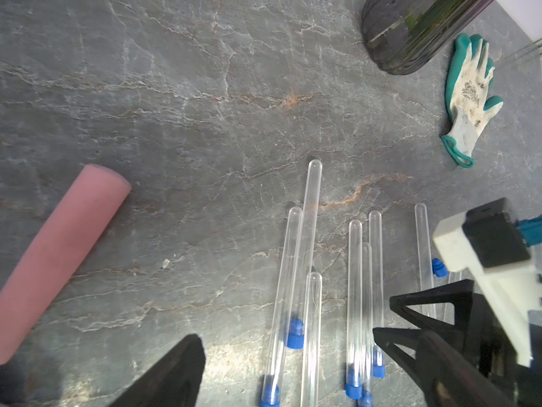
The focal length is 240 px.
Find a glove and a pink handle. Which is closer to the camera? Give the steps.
Glove: at (470, 73), depth ~ 38.4 cm
Pink handle: at (74, 226), depth ~ 13.5 cm
Compare the depths: 13.5 < 38.4
Closer: pink handle
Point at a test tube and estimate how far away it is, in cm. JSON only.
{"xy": [308, 229], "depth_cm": 23.0}
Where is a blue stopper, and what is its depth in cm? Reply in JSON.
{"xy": [296, 333], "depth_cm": 20.6}
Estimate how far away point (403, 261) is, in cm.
29.2
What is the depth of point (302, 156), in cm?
23.5
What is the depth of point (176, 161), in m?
0.181
